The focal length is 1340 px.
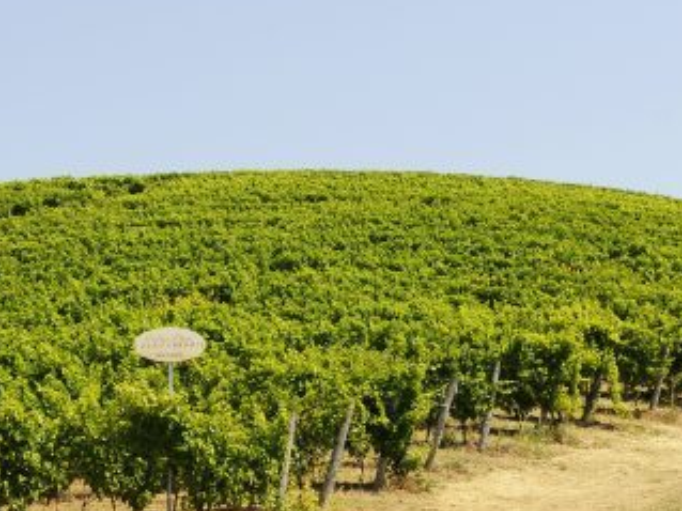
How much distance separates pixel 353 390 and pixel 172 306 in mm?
19417

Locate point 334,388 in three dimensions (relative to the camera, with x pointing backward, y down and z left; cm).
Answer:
(-2921, 289, 15)

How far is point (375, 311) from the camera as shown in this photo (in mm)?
44999

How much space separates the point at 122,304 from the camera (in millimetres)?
49142

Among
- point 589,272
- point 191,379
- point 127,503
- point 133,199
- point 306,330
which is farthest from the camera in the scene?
point 133,199

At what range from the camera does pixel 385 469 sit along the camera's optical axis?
3088cm

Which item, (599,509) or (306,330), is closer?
(599,509)

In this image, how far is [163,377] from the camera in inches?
1260

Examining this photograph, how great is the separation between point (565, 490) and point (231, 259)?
30.1m

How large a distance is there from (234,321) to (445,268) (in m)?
16.1

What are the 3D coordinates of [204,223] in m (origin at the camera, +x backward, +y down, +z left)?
(-67.71, -1.63, 6.97)

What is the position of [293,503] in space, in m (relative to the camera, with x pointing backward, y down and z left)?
(-25.87, 4.79, 0.92)

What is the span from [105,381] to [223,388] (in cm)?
527

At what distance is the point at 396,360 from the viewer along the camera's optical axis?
32667mm

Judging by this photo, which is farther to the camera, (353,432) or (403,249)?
(403,249)

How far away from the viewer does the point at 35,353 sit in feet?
120

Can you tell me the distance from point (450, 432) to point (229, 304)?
15325 millimetres

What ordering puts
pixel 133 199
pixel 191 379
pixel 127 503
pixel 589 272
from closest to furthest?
pixel 127 503
pixel 191 379
pixel 589 272
pixel 133 199

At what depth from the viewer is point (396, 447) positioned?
3019cm

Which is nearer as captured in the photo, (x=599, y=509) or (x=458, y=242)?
(x=599, y=509)

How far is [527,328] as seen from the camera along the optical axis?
40086mm

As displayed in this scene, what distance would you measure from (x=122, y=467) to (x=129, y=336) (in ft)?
49.1

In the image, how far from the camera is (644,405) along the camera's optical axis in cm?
4290
